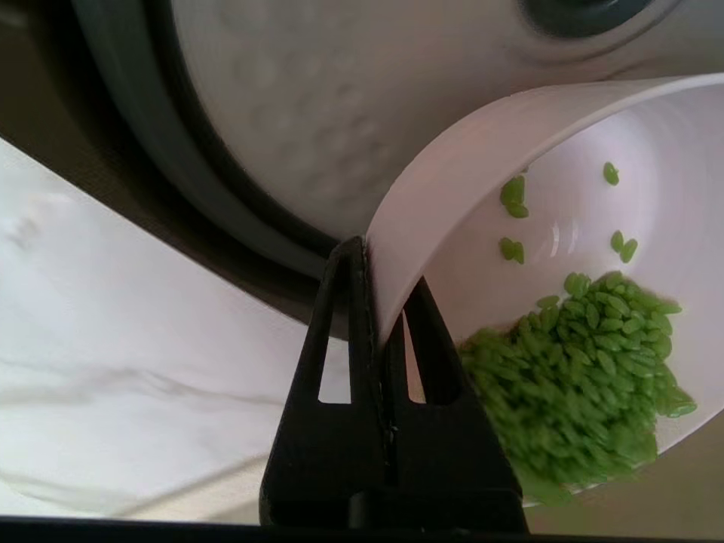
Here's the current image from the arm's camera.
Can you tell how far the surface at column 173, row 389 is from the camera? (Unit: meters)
0.389 meters.
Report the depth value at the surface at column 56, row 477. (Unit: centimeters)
43.8 centimeters.
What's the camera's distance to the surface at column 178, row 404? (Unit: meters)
0.399 meters.
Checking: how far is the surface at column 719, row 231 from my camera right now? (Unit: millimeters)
161 millimeters.
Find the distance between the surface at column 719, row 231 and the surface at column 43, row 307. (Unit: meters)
0.383 meters.
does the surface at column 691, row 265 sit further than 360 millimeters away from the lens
No.
